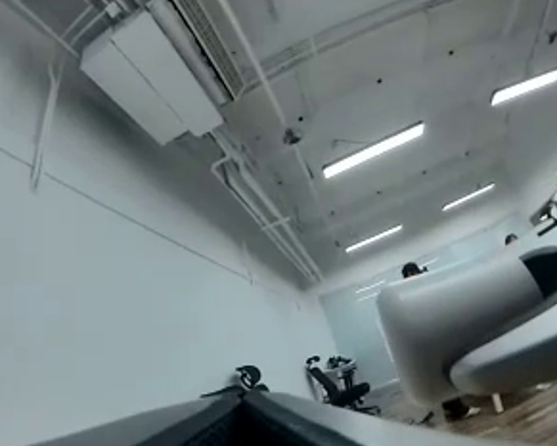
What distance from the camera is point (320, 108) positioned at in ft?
11.31

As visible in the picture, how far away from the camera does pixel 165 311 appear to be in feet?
5.13

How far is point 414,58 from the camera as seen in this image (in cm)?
317.3

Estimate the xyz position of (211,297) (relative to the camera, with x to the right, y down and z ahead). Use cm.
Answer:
(-52.3, 59.1, 218.5)

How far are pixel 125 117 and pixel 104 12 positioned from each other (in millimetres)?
856

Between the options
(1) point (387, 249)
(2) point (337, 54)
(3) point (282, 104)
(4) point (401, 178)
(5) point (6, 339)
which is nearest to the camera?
(5) point (6, 339)

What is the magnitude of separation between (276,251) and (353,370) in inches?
92.61

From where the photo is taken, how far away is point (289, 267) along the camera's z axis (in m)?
5.49

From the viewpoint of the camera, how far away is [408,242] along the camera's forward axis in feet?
19.83

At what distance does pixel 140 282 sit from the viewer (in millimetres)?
1465

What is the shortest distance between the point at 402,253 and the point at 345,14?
15.948 ft

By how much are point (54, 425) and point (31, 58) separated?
6.341ft

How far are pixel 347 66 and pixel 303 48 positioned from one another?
78.9cm

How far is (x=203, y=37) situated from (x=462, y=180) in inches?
250.30

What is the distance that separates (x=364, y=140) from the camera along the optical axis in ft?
13.91

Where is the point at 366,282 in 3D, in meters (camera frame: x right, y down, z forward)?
(1.878, 1.226, 6.018)

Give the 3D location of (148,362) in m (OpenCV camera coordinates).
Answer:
(-0.628, 0.688, 1.223)

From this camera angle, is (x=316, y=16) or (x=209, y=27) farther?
(x=316, y=16)

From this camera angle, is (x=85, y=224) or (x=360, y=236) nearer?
(x=85, y=224)

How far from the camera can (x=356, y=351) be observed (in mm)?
5461

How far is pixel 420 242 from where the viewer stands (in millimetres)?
5961

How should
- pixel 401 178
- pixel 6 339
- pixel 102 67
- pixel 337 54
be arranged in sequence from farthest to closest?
1. pixel 401 178
2. pixel 337 54
3. pixel 102 67
4. pixel 6 339
